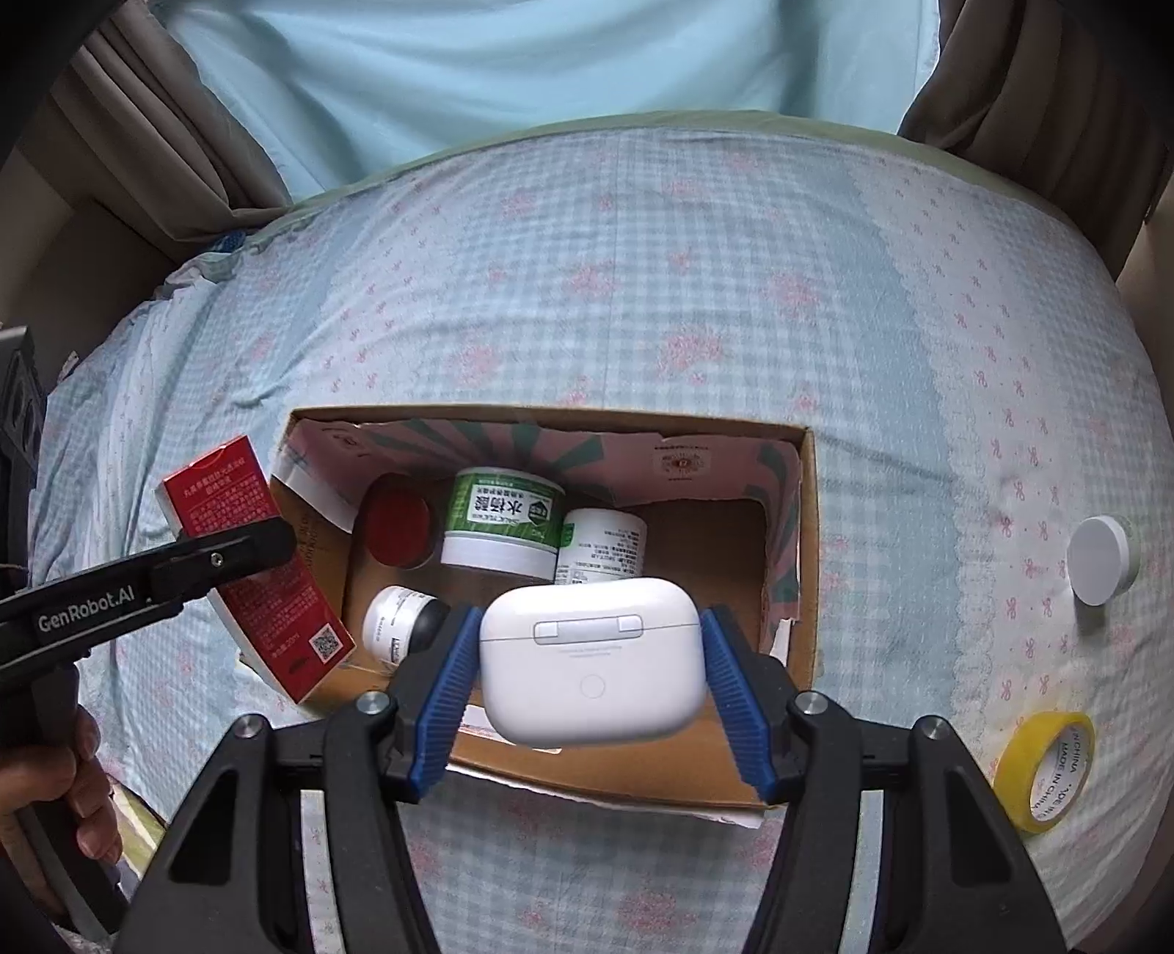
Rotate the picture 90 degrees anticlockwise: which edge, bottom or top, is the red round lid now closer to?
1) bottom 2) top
1
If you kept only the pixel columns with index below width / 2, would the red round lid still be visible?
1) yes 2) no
1
